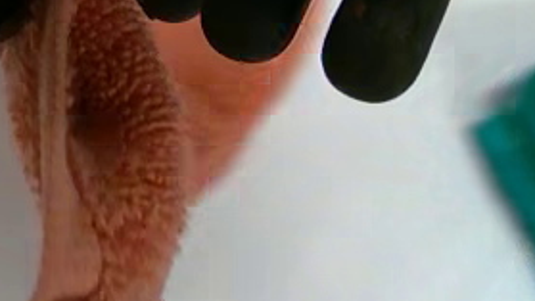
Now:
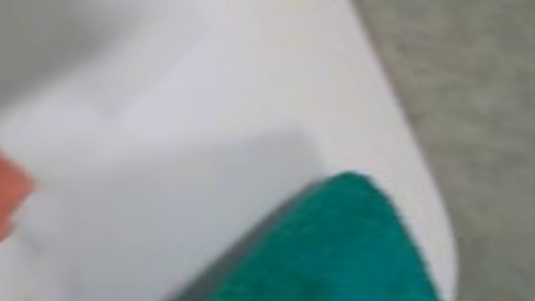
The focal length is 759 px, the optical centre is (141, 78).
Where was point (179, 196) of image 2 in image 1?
[523, 27]
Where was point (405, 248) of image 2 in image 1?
out of view
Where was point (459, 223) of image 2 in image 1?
out of view
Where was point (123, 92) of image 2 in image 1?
out of view
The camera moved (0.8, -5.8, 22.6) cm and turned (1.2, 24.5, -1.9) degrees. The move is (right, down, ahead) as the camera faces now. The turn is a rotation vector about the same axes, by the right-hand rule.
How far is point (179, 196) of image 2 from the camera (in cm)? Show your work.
In image 1: (523, 27)
Lens distortion: small
Corrected for the turn = (523, 27) rotated by (-1.2, -24.5, 1.9) degrees = (171, 54)
Parallax in y = 54 − 196 = -142 px
Pixels from centre = 54 − 78 = -24 px
Depth = (focal length × move down − pixels from centre × move ahead) / parallax = (759 × (-5.8) − (-24) × 22.6) / (-142) = (-4402.2 − (-542.4)) / (-142) = -3859.8 / (-142) = 27.2 cm
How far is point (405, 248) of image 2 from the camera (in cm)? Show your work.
In image 1: out of view, so can't triangulate
Estimated depth ≈ 30.6 cm
